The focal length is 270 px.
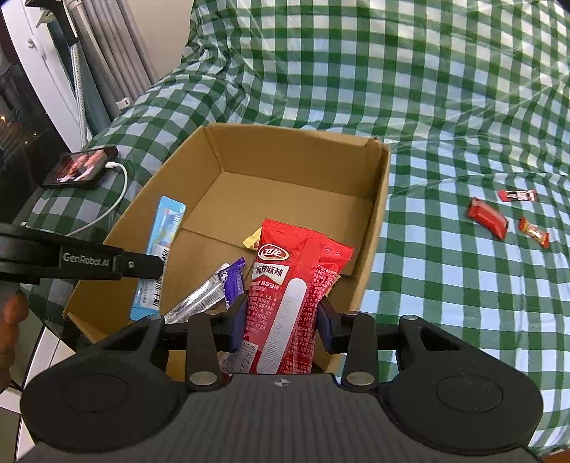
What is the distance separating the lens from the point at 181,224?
1.301ft

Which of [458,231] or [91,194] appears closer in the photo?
[91,194]

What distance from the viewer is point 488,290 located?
11.19 inches

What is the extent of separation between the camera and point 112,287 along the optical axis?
0.936 ft

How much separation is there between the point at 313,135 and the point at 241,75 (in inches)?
13.45

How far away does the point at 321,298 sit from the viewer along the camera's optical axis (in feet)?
0.44

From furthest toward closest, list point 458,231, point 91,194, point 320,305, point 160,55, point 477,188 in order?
1. point 160,55
2. point 477,188
3. point 458,231
4. point 91,194
5. point 320,305

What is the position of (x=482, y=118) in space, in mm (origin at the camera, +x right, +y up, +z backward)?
(434, 259, -414)

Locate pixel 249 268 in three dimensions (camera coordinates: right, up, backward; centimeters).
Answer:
(-4.3, -4.0, -34.3)

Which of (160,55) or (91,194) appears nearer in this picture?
(91,194)

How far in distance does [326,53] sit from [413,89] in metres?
0.21

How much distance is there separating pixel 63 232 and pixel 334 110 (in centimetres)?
56.9

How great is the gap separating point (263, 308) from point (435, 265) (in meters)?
0.29

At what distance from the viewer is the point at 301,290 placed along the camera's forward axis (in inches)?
5.46

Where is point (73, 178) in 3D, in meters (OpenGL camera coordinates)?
(-0.310, 0.087, -0.299)

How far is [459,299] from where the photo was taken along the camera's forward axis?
288 millimetres

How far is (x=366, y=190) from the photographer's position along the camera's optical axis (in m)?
0.36

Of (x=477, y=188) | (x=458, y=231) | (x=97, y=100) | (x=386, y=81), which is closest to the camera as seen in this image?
(x=458, y=231)

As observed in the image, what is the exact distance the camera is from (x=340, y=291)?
0.30 m

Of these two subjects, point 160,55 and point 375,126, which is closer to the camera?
point 375,126

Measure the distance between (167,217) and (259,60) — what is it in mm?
501

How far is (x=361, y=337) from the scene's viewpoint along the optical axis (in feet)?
0.25

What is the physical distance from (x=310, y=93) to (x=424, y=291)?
1.589 ft
